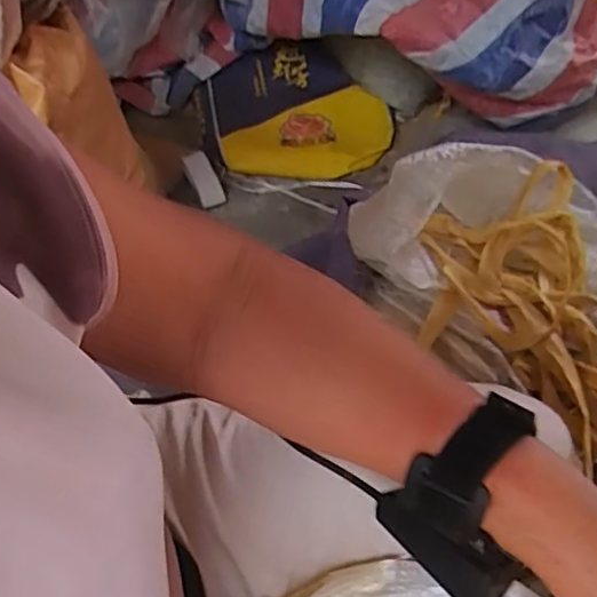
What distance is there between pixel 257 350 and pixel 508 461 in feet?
0.383

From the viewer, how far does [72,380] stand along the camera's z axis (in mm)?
226

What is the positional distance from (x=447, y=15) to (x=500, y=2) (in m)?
0.081

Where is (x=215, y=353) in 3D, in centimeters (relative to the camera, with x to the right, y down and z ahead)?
(-3.8, 2.6, 30.3)

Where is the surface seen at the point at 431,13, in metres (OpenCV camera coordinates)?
(0.210, -0.442, 1.099)

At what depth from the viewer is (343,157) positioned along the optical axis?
1.224 metres

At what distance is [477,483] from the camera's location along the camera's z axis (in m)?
0.258

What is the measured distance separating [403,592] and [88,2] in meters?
1.290

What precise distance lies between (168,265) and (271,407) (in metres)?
0.080

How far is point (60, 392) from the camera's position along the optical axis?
0.221 meters

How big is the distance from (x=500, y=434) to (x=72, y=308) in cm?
17.5

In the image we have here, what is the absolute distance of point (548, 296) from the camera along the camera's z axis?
0.812 meters

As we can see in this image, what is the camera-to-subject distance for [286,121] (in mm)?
1244

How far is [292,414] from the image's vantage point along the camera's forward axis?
11.88 inches

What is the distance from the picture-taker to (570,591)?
0.239 m

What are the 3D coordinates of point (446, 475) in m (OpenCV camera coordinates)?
(0.061, 0.073, 0.265)

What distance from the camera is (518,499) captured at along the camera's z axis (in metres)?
0.249

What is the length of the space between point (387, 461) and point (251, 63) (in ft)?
3.784
